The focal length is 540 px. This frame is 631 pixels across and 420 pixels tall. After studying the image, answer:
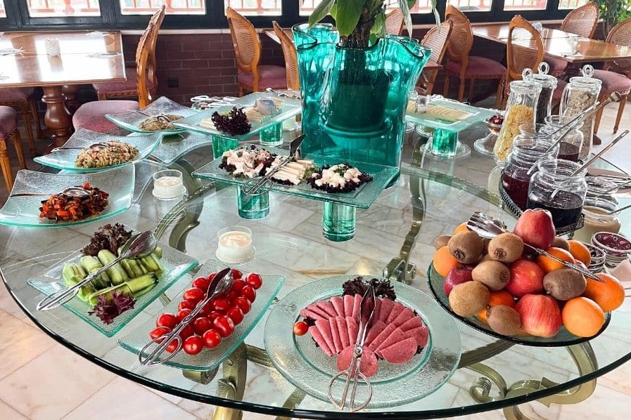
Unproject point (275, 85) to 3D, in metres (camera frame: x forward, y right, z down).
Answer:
(3.78, -0.28, -0.88)

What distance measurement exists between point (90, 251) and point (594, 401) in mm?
1591

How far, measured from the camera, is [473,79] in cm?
452

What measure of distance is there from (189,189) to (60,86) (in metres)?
1.71

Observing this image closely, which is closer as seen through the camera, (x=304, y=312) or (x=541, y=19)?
(x=304, y=312)

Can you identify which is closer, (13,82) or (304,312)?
(304,312)

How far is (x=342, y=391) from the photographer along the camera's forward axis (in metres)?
0.81

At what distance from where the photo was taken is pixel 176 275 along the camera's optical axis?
105 centimetres

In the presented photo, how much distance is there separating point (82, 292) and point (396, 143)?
2.86 ft

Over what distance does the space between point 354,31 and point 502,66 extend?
11.4 feet

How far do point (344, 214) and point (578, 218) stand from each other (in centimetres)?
53

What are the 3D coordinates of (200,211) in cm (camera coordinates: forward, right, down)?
(143, -30, 0)

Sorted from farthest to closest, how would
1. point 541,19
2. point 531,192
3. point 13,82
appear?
1. point 541,19
2. point 13,82
3. point 531,192

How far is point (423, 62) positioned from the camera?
4.65 feet

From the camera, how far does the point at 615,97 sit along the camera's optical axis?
4.27 feet

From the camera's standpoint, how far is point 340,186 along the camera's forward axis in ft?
3.97

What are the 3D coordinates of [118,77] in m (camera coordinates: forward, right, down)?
(2.70, -0.98, -0.66)

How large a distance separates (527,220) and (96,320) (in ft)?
2.55

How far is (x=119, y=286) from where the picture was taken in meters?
0.99

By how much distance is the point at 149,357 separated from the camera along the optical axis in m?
0.84

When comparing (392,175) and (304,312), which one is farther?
(392,175)

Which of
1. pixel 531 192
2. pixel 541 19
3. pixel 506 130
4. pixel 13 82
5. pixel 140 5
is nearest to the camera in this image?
pixel 531 192

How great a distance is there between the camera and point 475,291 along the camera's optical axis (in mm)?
890
